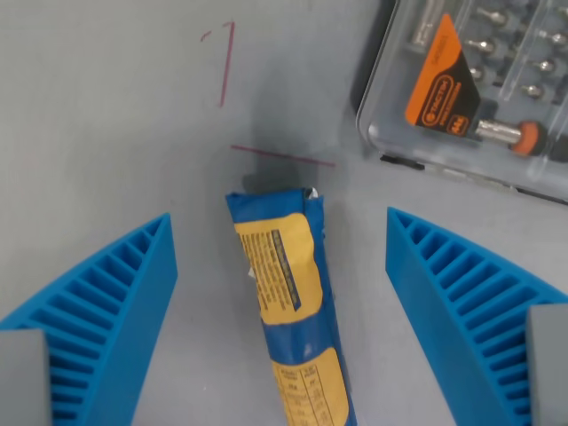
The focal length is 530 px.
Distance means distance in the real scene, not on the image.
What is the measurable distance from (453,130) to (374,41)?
0.05 metres

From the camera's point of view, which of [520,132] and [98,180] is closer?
[520,132]

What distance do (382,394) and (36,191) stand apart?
0.665 ft

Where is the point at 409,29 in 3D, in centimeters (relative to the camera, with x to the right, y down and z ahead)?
(4.3, -6.6, 19.0)

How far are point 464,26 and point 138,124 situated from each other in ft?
0.43

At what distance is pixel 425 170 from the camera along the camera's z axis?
238 mm

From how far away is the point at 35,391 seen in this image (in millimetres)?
84

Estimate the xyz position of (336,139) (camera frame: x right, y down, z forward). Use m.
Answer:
(0.022, -0.034, 0.230)

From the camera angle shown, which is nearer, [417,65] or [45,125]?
[417,65]

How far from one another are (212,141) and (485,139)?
11.0cm

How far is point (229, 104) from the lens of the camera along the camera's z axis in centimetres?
22.2

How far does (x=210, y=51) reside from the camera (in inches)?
8.37

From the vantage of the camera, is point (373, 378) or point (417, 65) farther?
point (373, 378)

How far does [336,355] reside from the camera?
25.3cm

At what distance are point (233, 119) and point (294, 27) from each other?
0.04 metres

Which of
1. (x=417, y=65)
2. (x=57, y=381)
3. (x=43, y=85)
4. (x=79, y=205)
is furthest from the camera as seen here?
(x=79, y=205)

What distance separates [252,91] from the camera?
0.22 m

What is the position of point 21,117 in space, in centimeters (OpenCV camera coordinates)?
(-10.9, -4.2, 22.3)

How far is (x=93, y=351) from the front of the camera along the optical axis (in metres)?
0.10

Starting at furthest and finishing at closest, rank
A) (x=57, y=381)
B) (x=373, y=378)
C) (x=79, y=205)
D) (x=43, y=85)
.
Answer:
1. (x=373, y=378)
2. (x=79, y=205)
3. (x=43, y=85)
4. (x=57, y=381)

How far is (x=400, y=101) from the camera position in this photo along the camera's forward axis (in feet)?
0.65

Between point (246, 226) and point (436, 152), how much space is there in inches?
3.22

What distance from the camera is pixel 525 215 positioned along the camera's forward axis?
248 millimetres
